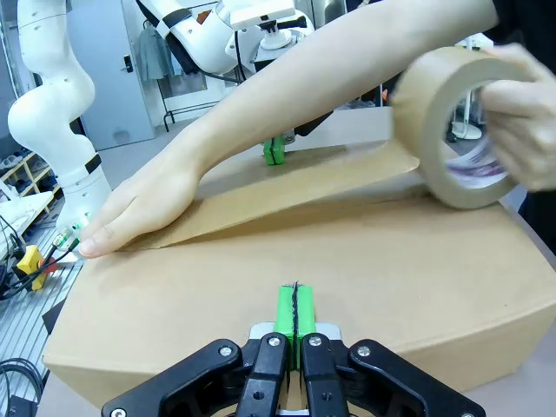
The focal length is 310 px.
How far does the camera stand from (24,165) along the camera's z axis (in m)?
2.447

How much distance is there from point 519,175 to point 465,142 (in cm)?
286.6

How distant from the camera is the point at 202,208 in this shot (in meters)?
0.252

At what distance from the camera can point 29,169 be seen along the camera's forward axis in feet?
8.740

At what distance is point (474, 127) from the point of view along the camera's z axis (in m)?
2.669

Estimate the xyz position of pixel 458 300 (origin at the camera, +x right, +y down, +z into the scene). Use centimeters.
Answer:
(9.9, 4.6, 15.1)

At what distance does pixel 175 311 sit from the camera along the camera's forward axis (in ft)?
0.579

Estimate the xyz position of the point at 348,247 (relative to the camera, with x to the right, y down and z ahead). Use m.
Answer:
(0.045, 0.020, 0.201)

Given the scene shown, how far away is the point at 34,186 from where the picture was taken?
8.282ft

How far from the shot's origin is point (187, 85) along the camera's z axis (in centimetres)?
383.0

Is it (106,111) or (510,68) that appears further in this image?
(106,111)

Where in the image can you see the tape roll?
(451, 130)

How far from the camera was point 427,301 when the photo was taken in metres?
0.155

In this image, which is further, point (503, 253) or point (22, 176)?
point (22, 176)

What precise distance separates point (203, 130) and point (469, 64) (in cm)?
20.1

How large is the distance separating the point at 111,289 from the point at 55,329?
5.4 centimetres

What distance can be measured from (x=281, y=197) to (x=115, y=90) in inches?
158.47

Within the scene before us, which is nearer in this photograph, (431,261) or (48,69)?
(431,261)
